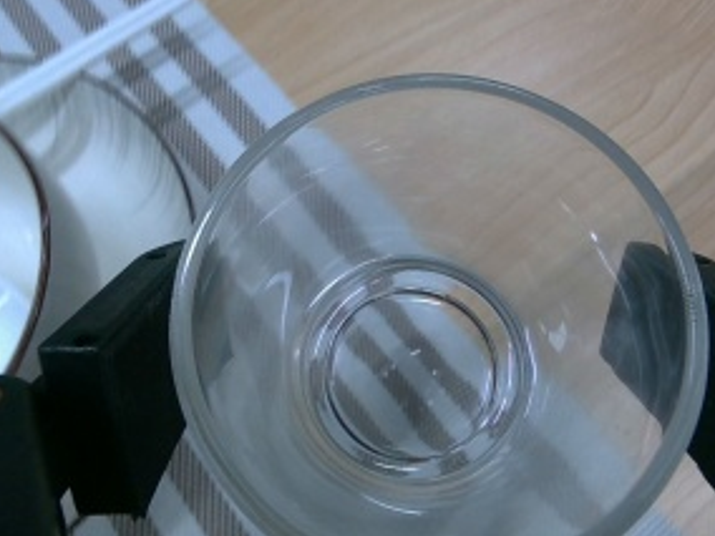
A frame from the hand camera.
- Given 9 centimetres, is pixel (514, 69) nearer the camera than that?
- No.
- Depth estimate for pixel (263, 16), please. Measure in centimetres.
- Pixel (263, 16) sits about 23.8 centimetres away.
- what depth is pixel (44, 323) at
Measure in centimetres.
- 12.6 centimetres, roughly.
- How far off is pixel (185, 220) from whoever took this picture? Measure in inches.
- The depth is 7.1 inches.
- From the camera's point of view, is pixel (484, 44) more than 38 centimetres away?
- No.
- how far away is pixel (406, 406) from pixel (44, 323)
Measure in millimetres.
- 95 millimetres or so.
